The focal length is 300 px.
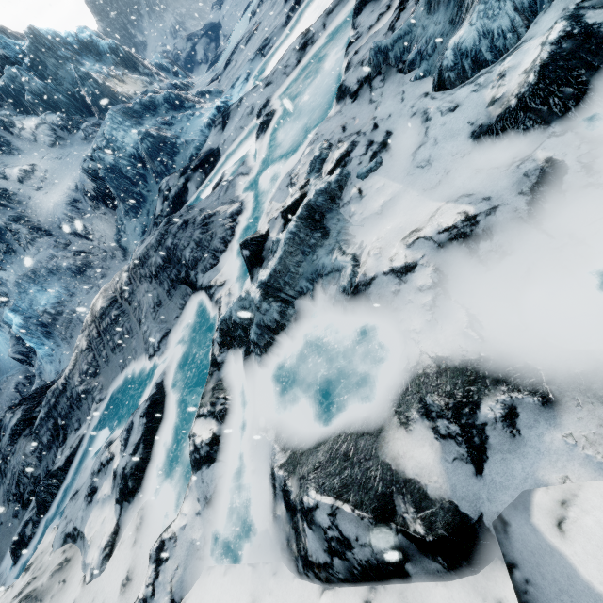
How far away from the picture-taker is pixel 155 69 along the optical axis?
33.8 m

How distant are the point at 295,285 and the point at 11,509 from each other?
50.5ft

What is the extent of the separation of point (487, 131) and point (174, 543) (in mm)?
7443

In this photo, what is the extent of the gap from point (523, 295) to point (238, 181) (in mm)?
10053

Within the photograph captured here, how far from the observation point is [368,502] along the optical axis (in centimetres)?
269

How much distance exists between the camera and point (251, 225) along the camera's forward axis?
9000 millimetres

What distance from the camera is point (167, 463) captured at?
648cm

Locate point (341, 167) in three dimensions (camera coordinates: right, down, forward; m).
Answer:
(0.78, -2.61, 5.87)

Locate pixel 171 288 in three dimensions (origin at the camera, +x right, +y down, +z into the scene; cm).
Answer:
(-410, -40, 953)

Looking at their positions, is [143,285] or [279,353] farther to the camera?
[143,285]

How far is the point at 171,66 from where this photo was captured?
35.1 meters

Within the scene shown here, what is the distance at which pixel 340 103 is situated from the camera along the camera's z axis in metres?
7.62

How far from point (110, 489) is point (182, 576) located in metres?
3.85

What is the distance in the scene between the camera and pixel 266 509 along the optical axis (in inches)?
157

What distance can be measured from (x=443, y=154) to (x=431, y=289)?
2.20 meters

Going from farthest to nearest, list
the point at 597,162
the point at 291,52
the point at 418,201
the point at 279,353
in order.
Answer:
the point at 291,52 > the point at 279,353 > the point at 418,201 > the point at 597,162

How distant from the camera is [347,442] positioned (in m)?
3.35

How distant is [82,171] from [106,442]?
768 inches

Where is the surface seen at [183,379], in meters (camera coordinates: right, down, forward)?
(-3.01, 1.98, 7.69)

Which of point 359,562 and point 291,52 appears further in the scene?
point 291,52

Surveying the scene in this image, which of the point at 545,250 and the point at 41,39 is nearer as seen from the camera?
the point at 545,250

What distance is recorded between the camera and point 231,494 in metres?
4.73

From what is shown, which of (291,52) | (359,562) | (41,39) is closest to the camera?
(359,562)
